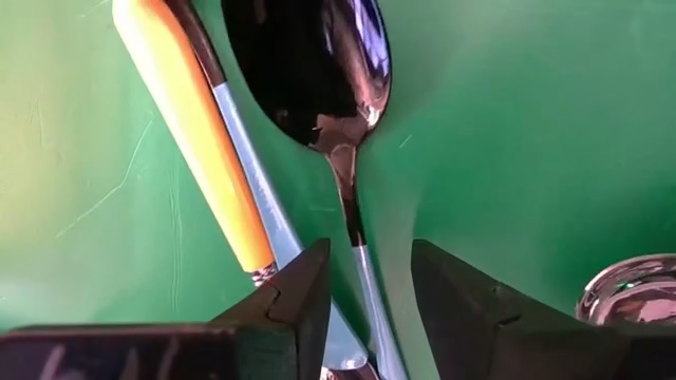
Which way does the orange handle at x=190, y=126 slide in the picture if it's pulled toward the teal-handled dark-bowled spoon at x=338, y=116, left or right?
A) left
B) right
B
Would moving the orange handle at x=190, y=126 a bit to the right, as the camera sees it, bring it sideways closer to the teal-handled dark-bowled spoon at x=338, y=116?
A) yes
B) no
A
